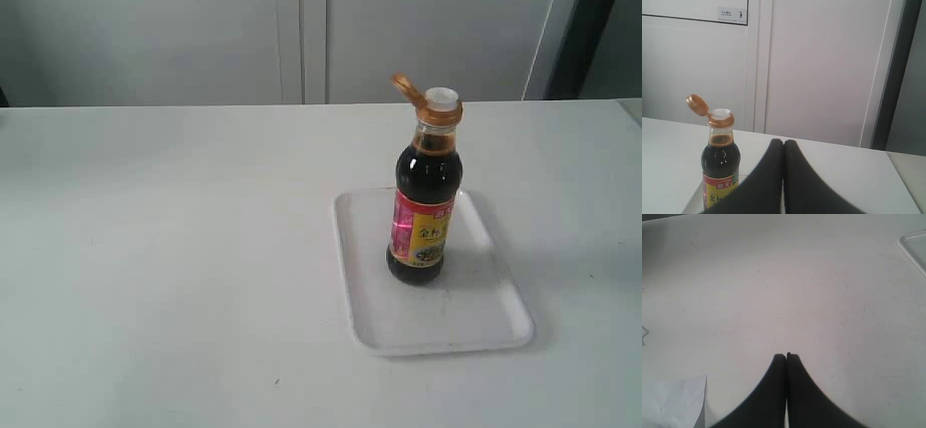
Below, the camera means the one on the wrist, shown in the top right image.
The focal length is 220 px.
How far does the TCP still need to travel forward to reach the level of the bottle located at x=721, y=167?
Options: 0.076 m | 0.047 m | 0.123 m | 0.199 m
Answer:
0.199 m
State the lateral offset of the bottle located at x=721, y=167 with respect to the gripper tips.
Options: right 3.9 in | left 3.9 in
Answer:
left 3.9 in
